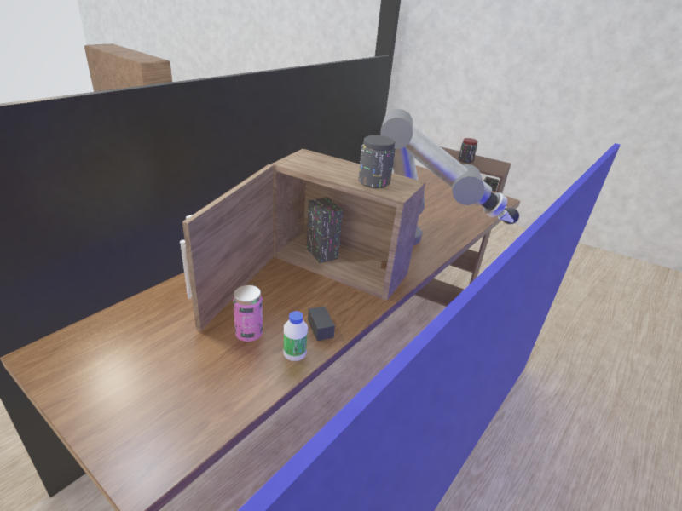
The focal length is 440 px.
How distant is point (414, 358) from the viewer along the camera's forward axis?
2.083 feet

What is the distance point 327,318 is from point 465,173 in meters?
0.637

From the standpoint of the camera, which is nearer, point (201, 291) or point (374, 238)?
point (201, 291)

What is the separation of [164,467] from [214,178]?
3.279ft

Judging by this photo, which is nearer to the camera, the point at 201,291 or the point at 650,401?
the point at 201,291

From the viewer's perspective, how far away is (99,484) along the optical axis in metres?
0.766

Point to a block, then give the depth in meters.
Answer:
[320, 323], 1.097 meters

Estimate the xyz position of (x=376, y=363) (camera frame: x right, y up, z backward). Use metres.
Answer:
(0.175, -0.534, -2.201)

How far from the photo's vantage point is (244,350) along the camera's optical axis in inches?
41.53

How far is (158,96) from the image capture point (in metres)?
1.275

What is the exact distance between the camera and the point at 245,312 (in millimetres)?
1023

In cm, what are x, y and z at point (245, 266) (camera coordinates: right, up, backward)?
(-26.4, -3.2, -123.6)

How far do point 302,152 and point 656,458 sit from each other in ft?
6.333

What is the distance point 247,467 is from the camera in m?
1.696

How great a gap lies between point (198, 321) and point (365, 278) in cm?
48.7

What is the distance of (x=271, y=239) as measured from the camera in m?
1.352

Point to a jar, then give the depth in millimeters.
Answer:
(377, 161), 1111 millimeters

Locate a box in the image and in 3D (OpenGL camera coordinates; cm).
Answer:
(324, 229), at (-4.9, 7.6, -130.0)

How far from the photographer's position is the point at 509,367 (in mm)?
1673
